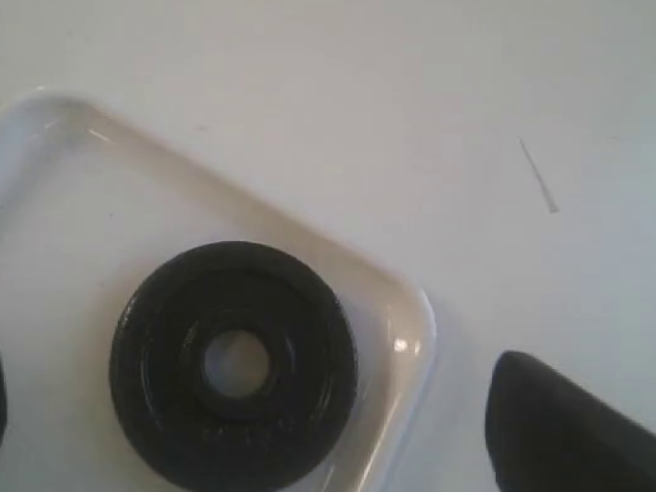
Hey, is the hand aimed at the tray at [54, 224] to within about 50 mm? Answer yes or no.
no
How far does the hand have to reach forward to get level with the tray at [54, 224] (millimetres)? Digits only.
137
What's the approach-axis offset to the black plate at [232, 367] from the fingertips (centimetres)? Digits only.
10.1
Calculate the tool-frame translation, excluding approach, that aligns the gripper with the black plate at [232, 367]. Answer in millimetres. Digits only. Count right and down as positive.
(-9, 52)
